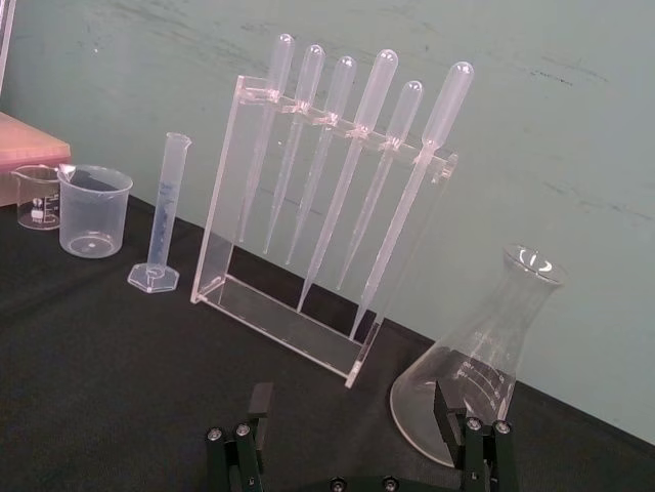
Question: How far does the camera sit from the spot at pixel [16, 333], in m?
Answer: Around 0.265 metres

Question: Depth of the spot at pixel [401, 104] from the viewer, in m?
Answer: Around 0.255 metres

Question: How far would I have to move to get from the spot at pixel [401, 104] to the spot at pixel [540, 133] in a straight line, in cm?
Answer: Around 37.7 centimetres

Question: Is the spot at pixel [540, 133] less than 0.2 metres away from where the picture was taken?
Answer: No

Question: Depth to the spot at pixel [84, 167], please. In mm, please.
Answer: Around 354 millimetres

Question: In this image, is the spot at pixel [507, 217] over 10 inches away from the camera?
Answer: Yes

